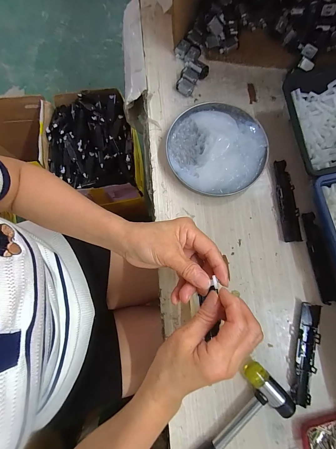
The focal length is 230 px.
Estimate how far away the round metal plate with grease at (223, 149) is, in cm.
34.6
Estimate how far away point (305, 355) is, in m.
0.29
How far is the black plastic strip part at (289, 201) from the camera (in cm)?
33.5
